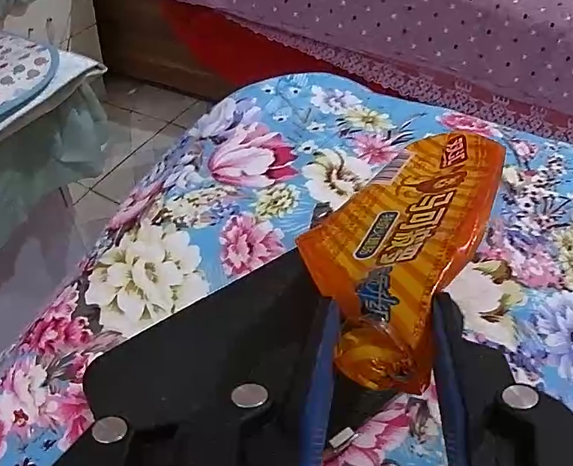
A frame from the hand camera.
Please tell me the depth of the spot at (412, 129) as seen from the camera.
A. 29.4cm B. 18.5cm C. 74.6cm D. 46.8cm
A
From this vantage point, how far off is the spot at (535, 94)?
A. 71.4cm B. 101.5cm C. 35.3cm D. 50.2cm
A
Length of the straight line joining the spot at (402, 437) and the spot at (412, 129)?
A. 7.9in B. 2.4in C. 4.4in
A
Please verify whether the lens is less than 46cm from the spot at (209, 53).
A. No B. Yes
A
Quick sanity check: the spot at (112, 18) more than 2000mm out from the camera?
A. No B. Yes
A
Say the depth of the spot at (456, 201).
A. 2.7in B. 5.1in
B
